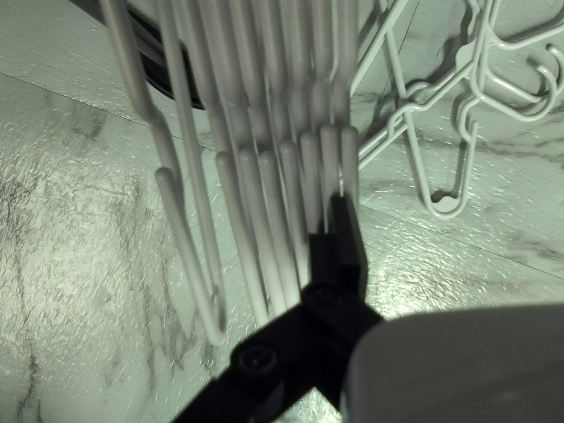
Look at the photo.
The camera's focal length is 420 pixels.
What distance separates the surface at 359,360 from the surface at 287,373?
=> 2.3 centimeters.
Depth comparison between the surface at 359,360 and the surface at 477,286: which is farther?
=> The surface at 477,286.
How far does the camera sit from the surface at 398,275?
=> 38.9 centimeters.
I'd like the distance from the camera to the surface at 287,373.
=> 9.8 centimeters.
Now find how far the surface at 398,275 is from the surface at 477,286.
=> 7.6 centimeters.
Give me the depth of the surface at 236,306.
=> 38.7 centimeters.
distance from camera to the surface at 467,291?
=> 39.3 centimeters.
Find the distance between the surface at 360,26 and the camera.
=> 35.2 centimeters.
